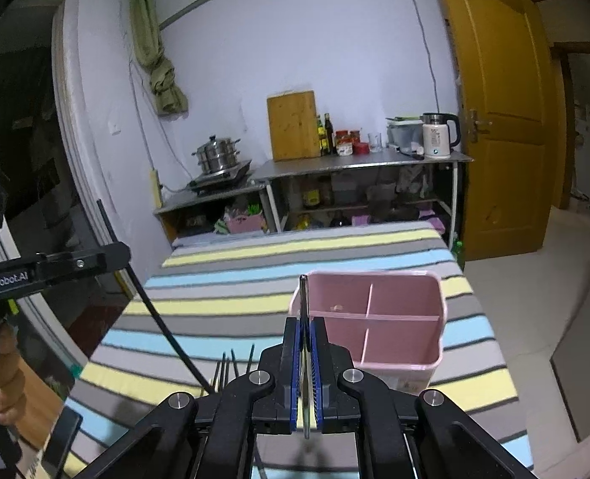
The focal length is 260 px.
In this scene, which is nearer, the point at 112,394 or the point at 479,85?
the point at 112,394

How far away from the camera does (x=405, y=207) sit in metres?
1.366

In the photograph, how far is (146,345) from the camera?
408mm

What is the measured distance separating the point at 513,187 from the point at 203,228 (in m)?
1.962

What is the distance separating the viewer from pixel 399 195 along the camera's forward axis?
149.0cm

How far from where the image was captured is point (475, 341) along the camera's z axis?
0.277 m

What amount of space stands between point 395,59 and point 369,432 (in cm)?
177.7

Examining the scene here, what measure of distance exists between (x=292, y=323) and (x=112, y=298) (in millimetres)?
2409

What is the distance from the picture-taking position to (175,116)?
1.574 metres

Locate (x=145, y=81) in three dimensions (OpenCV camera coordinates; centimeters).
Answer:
(-98.9, -107.3, 127.9)

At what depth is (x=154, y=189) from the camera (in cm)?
138.6

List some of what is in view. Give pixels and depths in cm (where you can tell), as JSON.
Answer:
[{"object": "table", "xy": [345, 248], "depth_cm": 57.7}, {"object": "metal chopstick", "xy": [304, 292]}, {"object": "pink holder", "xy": [404, 349], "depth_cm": 22.8}]

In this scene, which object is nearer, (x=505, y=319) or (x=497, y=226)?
(x=505, y=319)

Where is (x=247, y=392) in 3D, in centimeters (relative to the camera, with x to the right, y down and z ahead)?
(-1.4, 4.4, 6.5)

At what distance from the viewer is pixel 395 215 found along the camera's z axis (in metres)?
1.353

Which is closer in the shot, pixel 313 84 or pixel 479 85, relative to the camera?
pixel 479 85

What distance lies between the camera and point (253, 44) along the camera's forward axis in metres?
1.315

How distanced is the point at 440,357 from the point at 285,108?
1.591m
